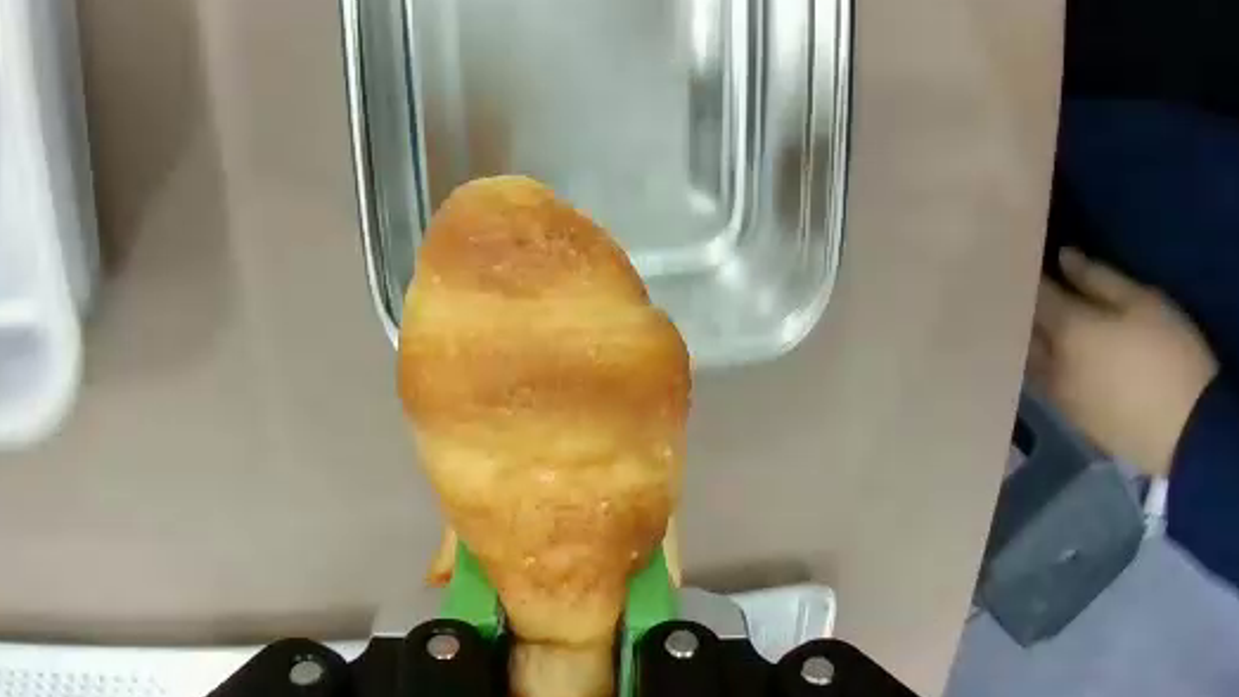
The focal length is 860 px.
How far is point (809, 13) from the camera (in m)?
0.22
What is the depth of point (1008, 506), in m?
1.00
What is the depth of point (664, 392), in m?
0.12
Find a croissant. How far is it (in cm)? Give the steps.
Location: (541, 368)
Endpoints: (480, 182), (620, 607)
Apparent size = √((620 − 480)² + (607 − 182)²) = 447 px
Actual size ≈ 6.3 cm
Distance from the camera = focal length × actual size / apparent size = 860 × 6.3 / 447 = 12.1 cm
